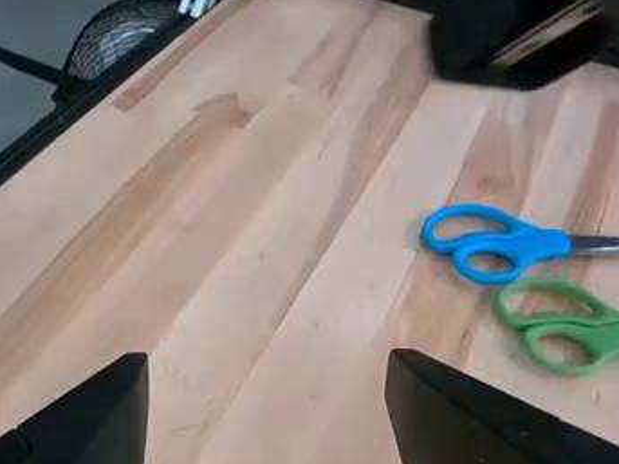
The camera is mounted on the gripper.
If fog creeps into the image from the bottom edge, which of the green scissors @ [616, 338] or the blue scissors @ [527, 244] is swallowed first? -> The green scissors.
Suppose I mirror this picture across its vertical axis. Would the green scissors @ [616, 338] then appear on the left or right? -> Left.
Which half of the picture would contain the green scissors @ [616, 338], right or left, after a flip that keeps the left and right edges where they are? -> Right.
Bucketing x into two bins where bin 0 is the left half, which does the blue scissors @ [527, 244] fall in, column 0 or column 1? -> Column 1.
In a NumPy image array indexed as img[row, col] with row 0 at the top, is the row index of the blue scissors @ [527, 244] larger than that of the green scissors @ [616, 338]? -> No.
